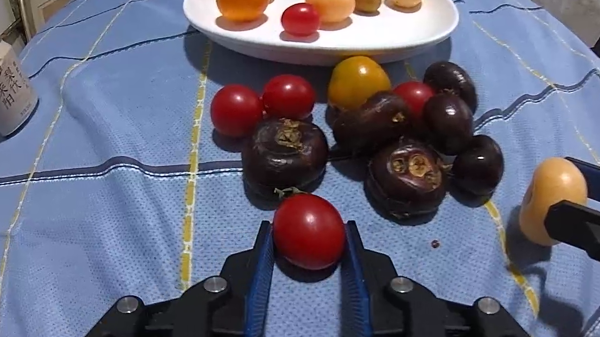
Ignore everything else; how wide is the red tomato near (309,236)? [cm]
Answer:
2.9 cm
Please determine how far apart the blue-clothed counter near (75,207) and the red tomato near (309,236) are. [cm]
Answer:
14.7 cm
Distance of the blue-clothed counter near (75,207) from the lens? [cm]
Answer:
13.6 cm
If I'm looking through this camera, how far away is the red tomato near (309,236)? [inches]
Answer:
4.2 in
